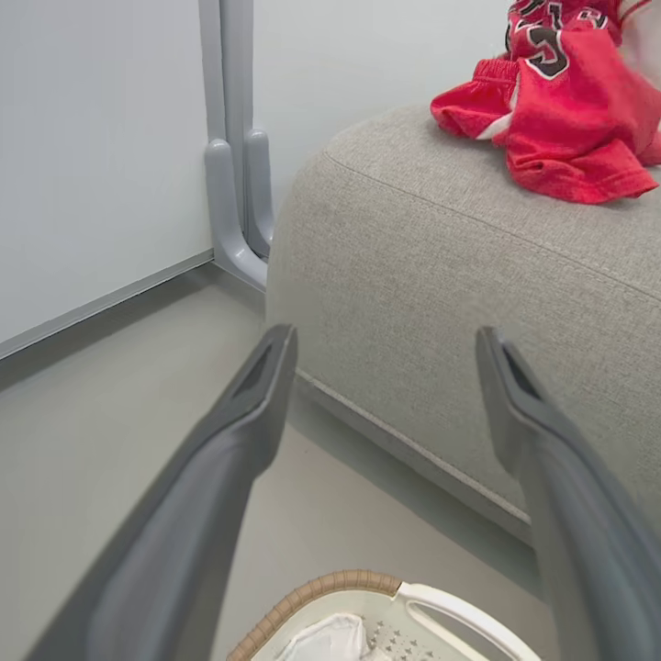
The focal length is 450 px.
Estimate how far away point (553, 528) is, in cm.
7.2
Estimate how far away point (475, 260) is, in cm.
30.5
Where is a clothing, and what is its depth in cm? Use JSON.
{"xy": [575, 128], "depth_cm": 31.5}
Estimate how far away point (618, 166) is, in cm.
30.5
